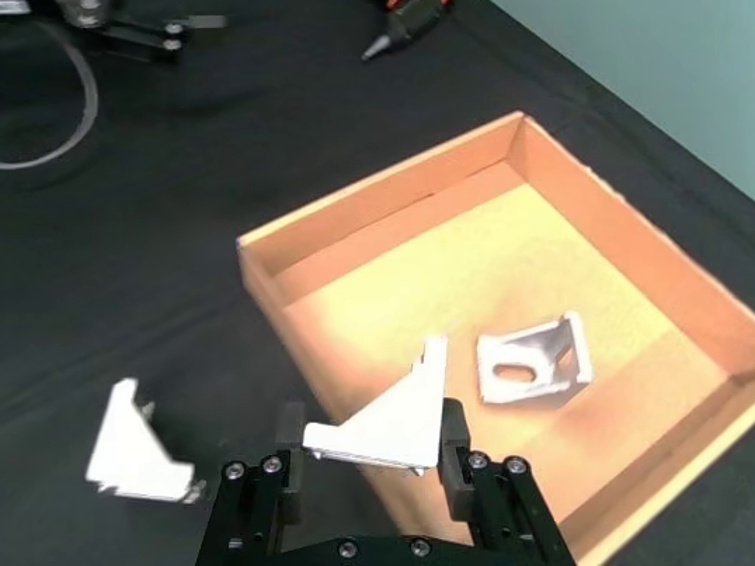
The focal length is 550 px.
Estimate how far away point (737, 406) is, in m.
0.263
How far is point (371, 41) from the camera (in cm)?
45.1
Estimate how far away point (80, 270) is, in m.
0.308
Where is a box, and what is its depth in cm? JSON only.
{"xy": [490, 235], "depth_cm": 34.1}
